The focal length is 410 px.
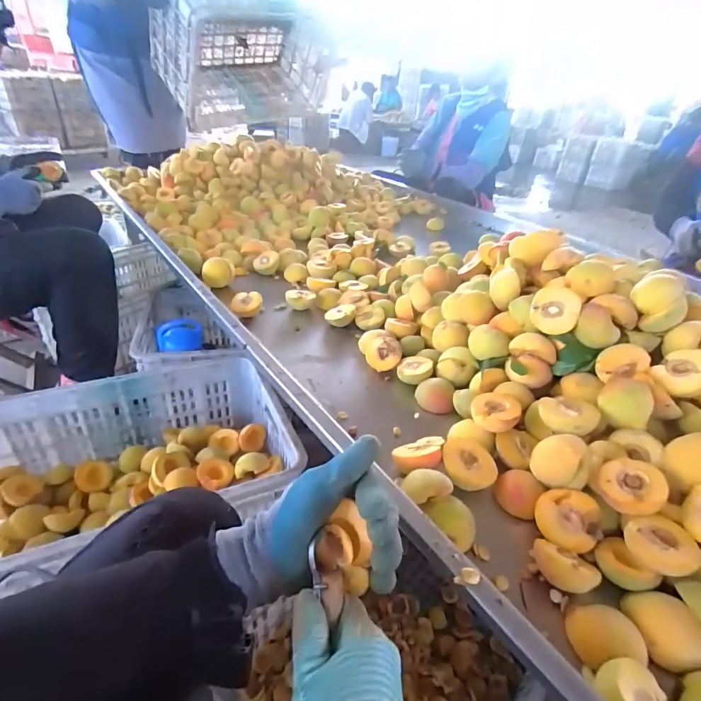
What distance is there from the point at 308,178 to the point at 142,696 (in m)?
1.46

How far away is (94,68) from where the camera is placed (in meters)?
1.48

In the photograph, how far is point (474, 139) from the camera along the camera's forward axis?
5.776ft

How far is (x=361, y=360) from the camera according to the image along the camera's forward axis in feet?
2.20

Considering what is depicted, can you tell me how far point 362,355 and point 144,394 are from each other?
465mm

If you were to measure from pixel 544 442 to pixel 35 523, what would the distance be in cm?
84.3

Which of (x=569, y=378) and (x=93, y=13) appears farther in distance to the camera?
(x=93, y=13)

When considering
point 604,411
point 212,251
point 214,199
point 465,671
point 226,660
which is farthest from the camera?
point 214,199

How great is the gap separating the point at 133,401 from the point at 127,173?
1.10 meters

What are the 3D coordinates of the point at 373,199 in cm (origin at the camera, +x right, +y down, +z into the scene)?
(8.4, -54.9, 148.8)

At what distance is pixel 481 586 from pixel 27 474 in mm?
836

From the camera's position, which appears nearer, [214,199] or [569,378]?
[569,378]

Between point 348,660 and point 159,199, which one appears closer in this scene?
point 348,660

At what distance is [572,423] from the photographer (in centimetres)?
44.9

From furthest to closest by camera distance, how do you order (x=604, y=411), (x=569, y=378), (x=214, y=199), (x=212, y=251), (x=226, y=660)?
(x=214, y=199) > (x=212, y=251) > (x=569, y=378) > (x=604, y=411) > (x=226, y=660)

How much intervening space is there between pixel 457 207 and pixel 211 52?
1.04 metres

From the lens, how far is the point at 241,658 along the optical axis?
321 mm

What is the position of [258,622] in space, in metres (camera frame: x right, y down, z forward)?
(-0.132, 0.392, 0.591)

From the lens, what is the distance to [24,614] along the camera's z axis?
0.882 ft

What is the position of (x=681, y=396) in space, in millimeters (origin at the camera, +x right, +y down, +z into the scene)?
(382, 54, 473)

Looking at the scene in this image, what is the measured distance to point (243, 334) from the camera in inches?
25.70

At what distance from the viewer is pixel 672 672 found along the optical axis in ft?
1.07

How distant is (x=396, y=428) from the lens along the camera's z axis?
0.54 m
